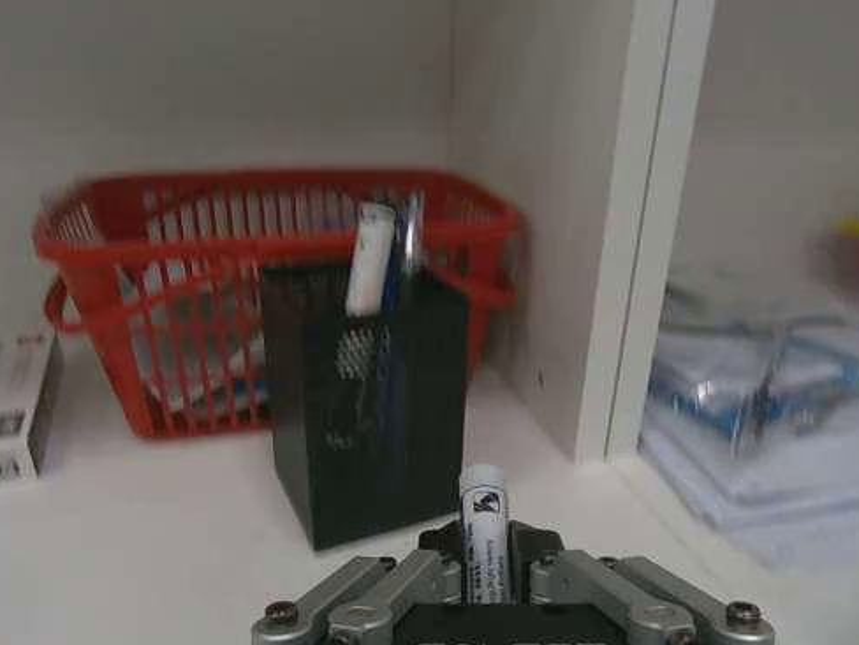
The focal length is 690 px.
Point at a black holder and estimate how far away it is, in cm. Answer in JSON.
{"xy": [365, 388], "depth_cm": 27.6}
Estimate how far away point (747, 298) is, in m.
0.508
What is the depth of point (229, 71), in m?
0.449
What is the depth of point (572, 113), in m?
0.328
